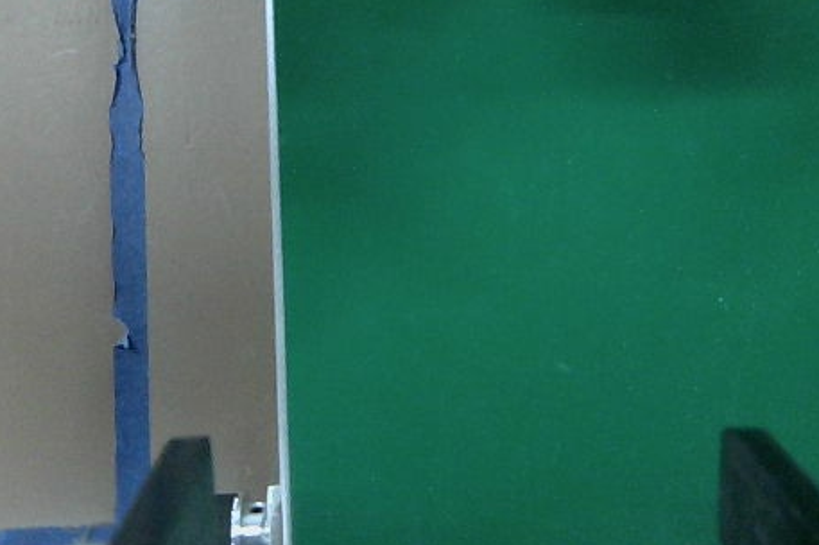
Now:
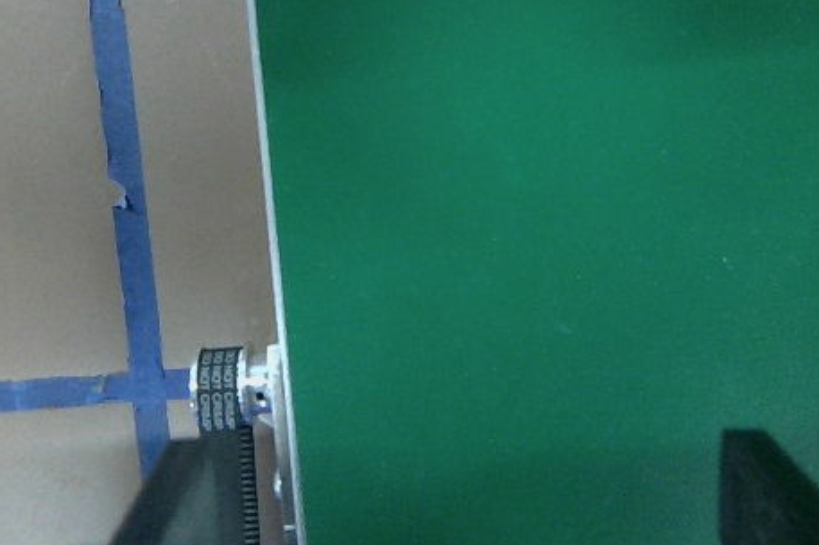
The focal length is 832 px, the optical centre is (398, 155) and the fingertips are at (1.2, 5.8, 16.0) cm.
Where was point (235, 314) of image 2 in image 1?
[230, 463]
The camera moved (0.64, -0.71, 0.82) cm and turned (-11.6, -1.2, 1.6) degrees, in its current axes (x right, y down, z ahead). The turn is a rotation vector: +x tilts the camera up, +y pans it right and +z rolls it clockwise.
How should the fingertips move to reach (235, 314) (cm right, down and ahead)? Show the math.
Same point in image 1: (230, 463)
Lens distortion: small
Without the rotation = (230, 463) rotated by (11.6, 1.2, -1.6) degrees = (262, 286)
Parallax in y = 286 − 314 = -28 px
Pixels from centre = 286 − 155 = 131 px
Depth = (focal length × move down − pixels from centre × move ahead) / parallax = (832 × (-0.71) − 131 × 0.82) / (-28) = (-590.72 − 107.42) / (-28) = -698.14 / (-28) = 24.9 cm
Right of the camera = (x − centre x) × depth / focal length = (235 − 398) × 24.9 / 832 = -4.9 cm
Down from the camera = (y − centre y) × depth / focal length = (314 − 155) × 24.9 / 832 = 4.8 cm
Offset = (right, down, depth) − fingertips = (-4.9, 4.8, 24.9) − (1.2, 5.8, 16.0) = (-6.1, -1.0, 8.9) cm
Between the fingers? no
